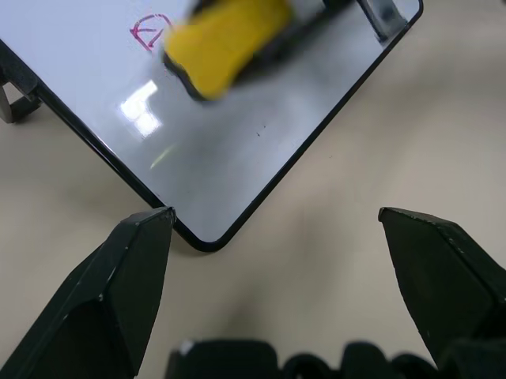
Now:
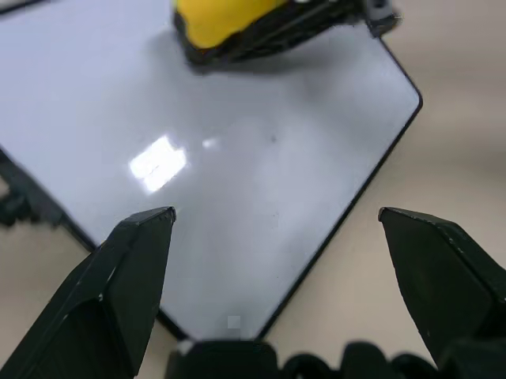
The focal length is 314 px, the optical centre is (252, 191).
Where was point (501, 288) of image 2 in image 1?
on the gripper
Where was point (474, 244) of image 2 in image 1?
on the gripper
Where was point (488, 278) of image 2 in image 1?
on the gripper
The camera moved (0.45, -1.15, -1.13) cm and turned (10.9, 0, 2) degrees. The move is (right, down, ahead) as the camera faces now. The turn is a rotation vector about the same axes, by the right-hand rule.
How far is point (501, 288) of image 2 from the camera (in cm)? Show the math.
Same point in image 1: it moves with the camera, so can't triangulate
Depth by eye ≈ 5.9 cm
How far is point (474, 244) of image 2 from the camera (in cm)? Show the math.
Same point in image 1: it moves with the camera, so can't triangulate
Depth by eye ≈ 7.0 cm
